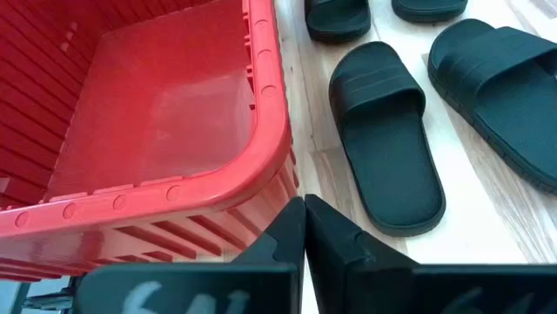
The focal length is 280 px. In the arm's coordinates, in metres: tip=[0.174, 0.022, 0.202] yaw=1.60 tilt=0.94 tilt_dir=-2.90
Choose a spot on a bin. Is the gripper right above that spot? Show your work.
Bin: pixel (130, 188)
Going straight down, the gripper lands at: (352, 285)
Offset right in the picture ≈ -0.098 m
Offset up in the picture ≈ 0.026 m
Picture right, in the arm's axes = (cos(yaw), sin(yaw)) = (cos(1.60), sin(1.60)) = (-0.029, 1.000)
Picture up, in the arm's axes = (-sin(yaw), cos(yaw)) = (-1.000, -0.029)
Move = offset right × picture right + offset up × picture up = -0.098 × (-0.029, 1.000) + 0.026 × (-1.000, -0.029) = (-0.023, -0.099) m
Target = tip + move = (0.174, 0.022) + (-0.023, -0.099) = (0.151, -0.077) m
Length of the move = √((-0.023)² + (-0.099)²) = 0.102 m
Lined up (within 0.02 m)? 0.102 ≥ 0.02, so no
